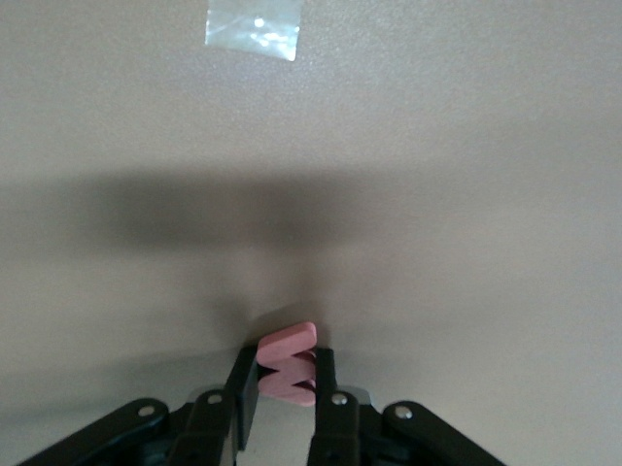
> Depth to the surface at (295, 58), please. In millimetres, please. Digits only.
130
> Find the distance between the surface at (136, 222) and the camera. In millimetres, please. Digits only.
141
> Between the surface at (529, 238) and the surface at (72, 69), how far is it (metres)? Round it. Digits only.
0.18
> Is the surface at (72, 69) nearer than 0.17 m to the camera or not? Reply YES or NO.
YES
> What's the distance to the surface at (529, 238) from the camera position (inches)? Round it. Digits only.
6
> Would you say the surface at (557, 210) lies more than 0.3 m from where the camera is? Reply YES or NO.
NO
